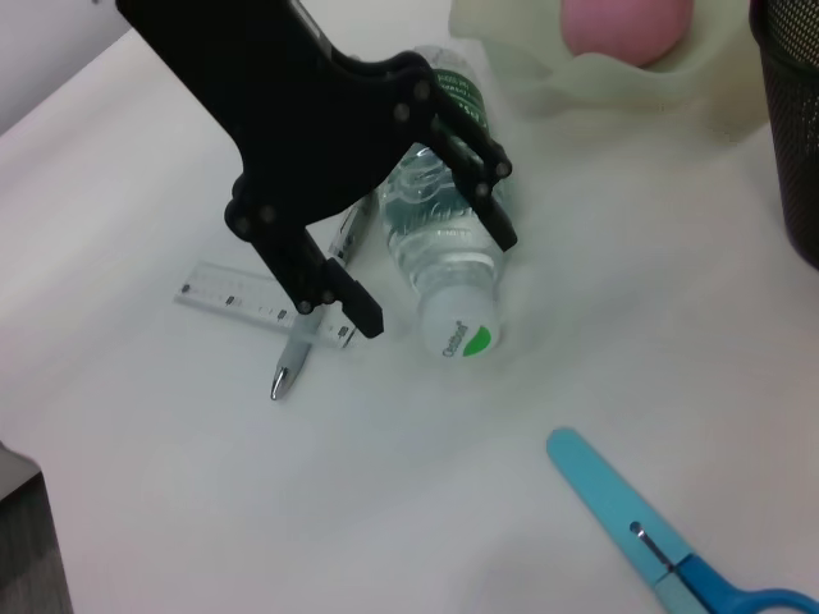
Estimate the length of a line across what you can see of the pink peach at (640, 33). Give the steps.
Physical size ≈ 6.2 cm
Endpoints: (561, 33), (686, 33)
Size in the image = 686 - 561 = 125 px
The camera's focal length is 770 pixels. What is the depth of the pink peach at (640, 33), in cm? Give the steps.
Depth = focal length · physical size / size in the image = 770 · 6.2 / 125 = 38.2 cm
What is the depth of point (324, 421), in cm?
36.7
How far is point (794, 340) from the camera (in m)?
0.289
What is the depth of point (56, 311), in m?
0.526
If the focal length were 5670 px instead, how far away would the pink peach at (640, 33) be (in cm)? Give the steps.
Depth = focal length · physical size / size in the image = 5670 · 6.2 / 125 = 281.2 cm
